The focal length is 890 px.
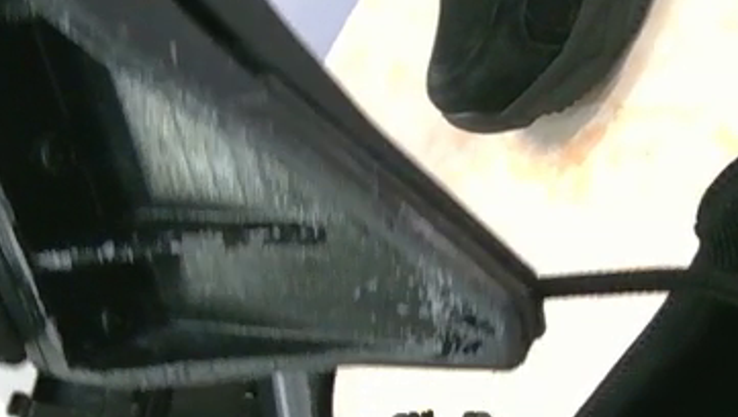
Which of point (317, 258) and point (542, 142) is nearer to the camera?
point (317, 258)

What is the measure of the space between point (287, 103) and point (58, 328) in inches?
2.20

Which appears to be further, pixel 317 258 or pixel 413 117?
pixel 413 117

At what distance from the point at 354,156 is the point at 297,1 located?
0.661 metres

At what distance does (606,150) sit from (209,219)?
263mm

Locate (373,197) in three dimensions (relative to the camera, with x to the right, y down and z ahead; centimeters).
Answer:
(0.1, -0.1, 13.2)

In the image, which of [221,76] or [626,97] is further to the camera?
[626,97]

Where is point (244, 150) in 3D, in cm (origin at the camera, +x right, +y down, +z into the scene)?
(-1.8, -0.8, 13.9)

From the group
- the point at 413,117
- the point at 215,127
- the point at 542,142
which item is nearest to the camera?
the point at 215,127

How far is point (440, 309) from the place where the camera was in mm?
134

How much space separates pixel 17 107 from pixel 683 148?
0.257 metres

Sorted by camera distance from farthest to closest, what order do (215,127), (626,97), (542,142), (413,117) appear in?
(413,117) → (542,142) → (626,97) → (215,127)

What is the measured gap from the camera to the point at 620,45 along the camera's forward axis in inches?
15.16

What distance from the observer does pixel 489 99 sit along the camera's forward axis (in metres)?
0.388

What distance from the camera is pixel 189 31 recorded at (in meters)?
0.139

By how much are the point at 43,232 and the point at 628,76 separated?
29.1cm

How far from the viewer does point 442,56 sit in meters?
0.402

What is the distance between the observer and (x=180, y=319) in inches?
6.36

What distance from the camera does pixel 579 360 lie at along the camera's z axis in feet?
1.125

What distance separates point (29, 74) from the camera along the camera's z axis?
0.483ft

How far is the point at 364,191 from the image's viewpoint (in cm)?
13.2

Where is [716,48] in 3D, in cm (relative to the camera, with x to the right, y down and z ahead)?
(13.5, -6.2, 33.9)

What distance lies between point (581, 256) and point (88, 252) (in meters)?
0.254
